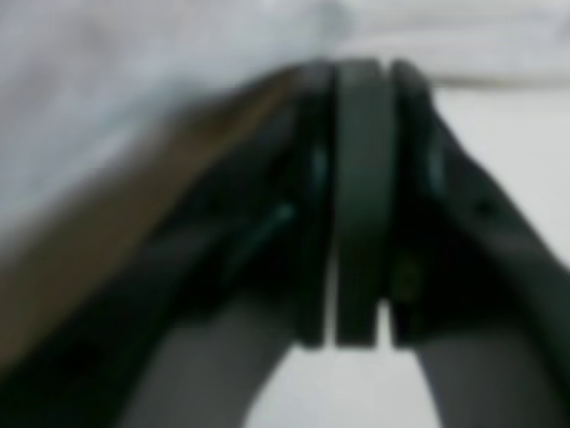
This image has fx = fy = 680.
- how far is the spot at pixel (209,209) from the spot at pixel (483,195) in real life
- 3.6 cm.
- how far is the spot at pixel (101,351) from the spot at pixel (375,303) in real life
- 4.6 cm.
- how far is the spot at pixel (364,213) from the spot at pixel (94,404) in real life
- 4.7 cm.
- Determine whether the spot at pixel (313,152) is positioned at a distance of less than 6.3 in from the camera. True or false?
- True.
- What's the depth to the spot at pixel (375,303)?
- 10.2 cm.
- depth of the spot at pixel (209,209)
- 8.9 cm.
